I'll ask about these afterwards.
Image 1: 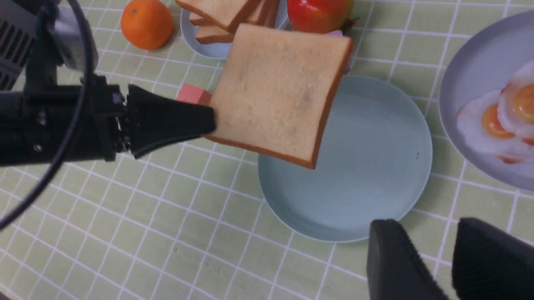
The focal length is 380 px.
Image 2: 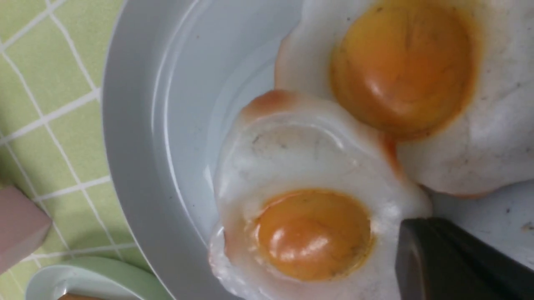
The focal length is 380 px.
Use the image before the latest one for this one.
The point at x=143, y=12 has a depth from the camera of 22 inches.
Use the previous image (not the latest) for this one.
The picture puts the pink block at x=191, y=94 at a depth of 20 inches.
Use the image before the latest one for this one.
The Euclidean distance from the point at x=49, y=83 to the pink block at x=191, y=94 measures 8 inches.
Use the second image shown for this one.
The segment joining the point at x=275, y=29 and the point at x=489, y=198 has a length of 3 inches.
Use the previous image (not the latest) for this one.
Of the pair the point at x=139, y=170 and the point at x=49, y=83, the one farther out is the point at x=139, y=170.
